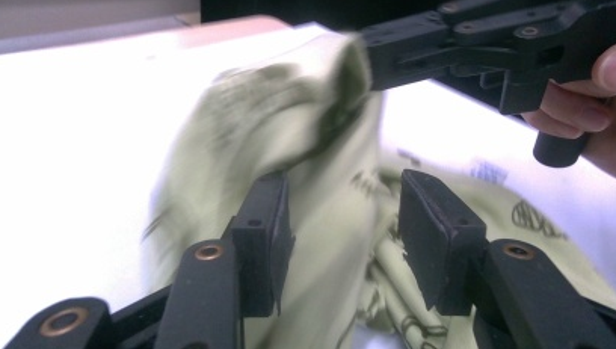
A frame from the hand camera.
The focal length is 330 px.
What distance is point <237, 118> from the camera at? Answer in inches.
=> The depth is 4.4 inches.
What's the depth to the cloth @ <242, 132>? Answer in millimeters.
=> 111 millimeters from the camera.
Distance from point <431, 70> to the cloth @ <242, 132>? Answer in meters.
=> Looks like 0.093 meters.
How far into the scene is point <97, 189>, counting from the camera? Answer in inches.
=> Depth: 8.2 inches.
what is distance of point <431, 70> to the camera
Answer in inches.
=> About 5.8 inches from the camera.
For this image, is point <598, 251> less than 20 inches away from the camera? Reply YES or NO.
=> YES
